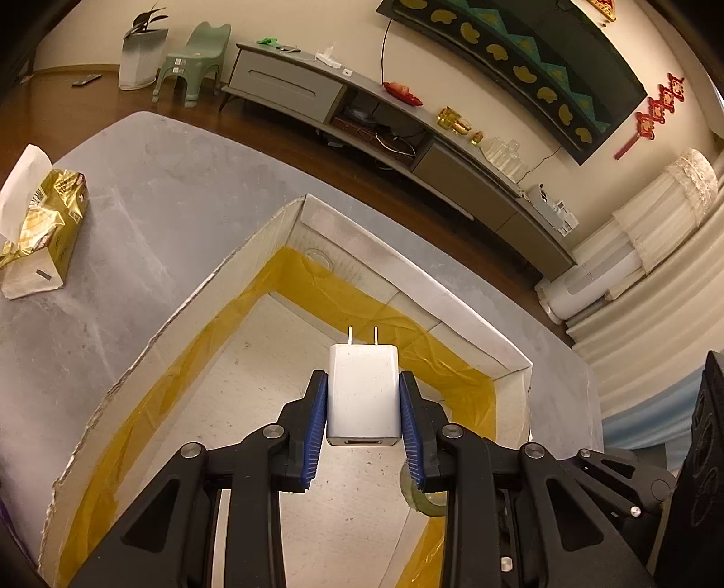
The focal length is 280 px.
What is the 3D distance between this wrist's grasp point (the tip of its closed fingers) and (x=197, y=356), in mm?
105

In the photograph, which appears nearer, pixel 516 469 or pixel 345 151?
pixel 516 469

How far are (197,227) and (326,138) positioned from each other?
141.3 cm

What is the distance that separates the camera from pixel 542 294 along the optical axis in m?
1.648

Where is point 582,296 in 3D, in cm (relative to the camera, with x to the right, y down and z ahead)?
(149.1, -7.2, 144.7)

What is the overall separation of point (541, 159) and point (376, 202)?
1.110 meters

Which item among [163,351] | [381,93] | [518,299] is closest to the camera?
[163,351]

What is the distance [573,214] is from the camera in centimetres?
145.5

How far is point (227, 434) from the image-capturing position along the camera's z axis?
179mm

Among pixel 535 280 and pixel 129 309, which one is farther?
pixel 535 280

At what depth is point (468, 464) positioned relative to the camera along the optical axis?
0.063 metres

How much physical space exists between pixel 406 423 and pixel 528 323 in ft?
1.669

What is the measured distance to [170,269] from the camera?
220mm

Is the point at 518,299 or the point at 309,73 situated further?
the point at 518,299

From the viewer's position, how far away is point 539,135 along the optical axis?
3.816 feet

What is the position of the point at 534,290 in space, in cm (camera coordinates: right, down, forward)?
(122.8, -11.7, 170.7)

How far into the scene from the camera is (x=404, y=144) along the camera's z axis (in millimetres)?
1317

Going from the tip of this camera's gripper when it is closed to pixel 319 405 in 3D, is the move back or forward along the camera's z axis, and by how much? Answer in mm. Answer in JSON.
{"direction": "back", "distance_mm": 34}

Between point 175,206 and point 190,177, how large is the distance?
0.059 metres

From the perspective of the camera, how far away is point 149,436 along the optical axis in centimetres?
12.2

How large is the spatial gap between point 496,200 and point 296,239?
137.6 centimetres

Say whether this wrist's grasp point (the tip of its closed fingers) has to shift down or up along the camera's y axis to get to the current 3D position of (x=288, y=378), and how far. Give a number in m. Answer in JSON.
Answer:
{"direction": "down", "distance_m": 0.027}

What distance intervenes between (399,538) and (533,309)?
178.2cm

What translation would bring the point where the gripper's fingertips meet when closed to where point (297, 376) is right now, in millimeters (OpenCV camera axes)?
(-56, 26, 101)

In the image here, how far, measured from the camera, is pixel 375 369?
114 millimetres

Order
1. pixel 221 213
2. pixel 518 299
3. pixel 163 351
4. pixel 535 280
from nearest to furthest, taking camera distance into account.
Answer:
pixel 163 351, pixel 221 213, pixel 518 299, pixel 535 280

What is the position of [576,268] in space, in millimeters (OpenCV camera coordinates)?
(1409, -251, 1416)
